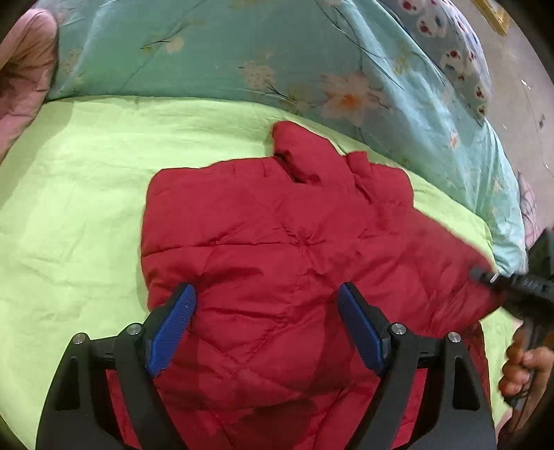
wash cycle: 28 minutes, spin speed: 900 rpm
Question: Identify the one closer to the camera: the spot at pixel (332,99) or the spot at pixel (278,300).
Answer: The spot at pixel (278,300).

Question: So how far away from us is the spot at pixel (380,363) in this picture?
Answer: 64 millimetres.

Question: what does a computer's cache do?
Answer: it keeps recently or often used data close by so it can be fetched faster.

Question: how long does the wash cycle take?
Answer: the wash cycle takes 28 minutes.

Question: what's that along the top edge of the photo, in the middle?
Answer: light blue floral fabric

Question: Identify the one closer to the camera: the blue flowered quilt at (214,51) or the spot at pixel (179,107).
Answer: The blue flowered quilt at (214,51).

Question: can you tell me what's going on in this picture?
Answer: a gripper with two dark blue-tipped fingers is over a bundled dark red garment on a pale green surface, with floral fabric behind it and a hand at the right edge.

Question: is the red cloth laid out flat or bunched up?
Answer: it's bunched up and wrinkled.

